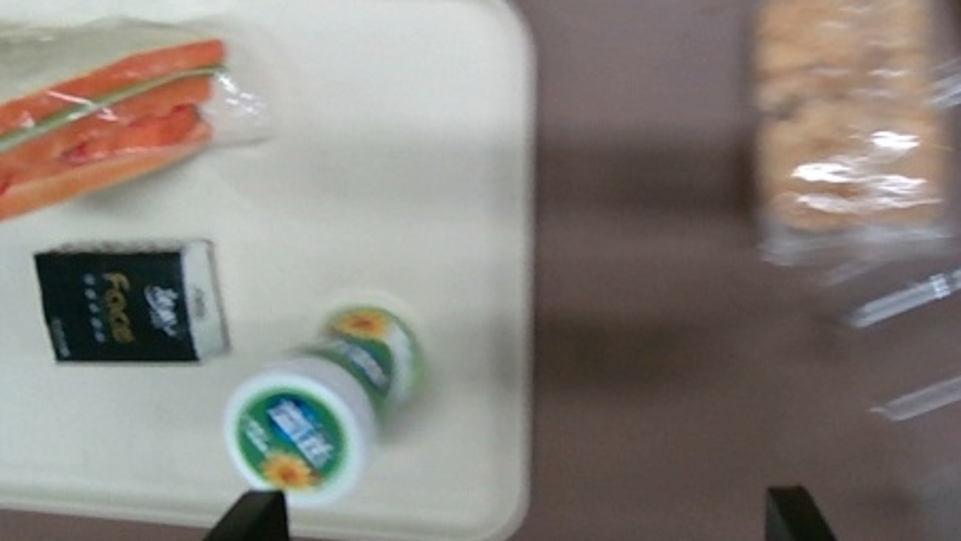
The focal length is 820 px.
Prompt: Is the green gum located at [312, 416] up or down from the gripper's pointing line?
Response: Down.

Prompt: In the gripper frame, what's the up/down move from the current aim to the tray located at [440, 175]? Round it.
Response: Up 4 centimeters.

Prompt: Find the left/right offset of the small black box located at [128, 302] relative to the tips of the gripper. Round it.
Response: Left 19 centimeters.

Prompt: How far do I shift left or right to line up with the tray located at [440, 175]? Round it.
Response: Left 6 centimeters.

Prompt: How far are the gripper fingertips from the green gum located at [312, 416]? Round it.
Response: About 18 centimeters.

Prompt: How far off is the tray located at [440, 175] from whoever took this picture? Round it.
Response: About 36 centimeters.

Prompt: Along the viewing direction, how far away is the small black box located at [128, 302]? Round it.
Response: About 36 centimeters.

